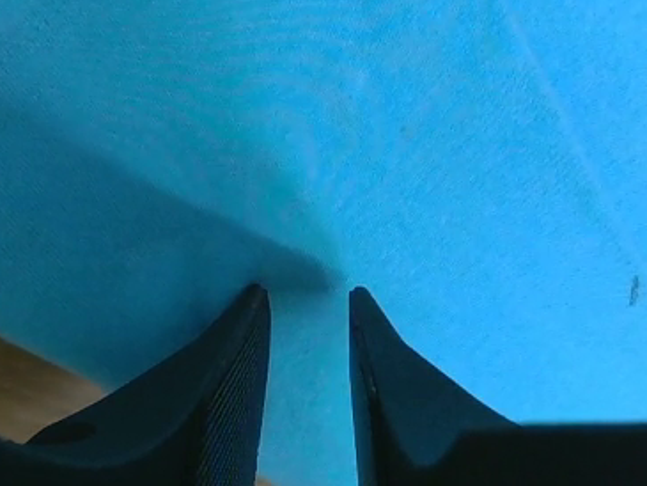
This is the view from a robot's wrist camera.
please estimate depth for the point at <91, 368>
Answer in centimetres.

14.2

Depth check: which is nearer the camera, the point at <176, 458> or the point at <578, 133>?

point at <176, 458>

Figure out whether the point at <162, 203> or the point at <220, 465> is nearer the camera.

point at <220, 465>

What's the additional depth of the point at <591, 371> compared with the point at <442, 412>? Answer in centimetres.

12.7

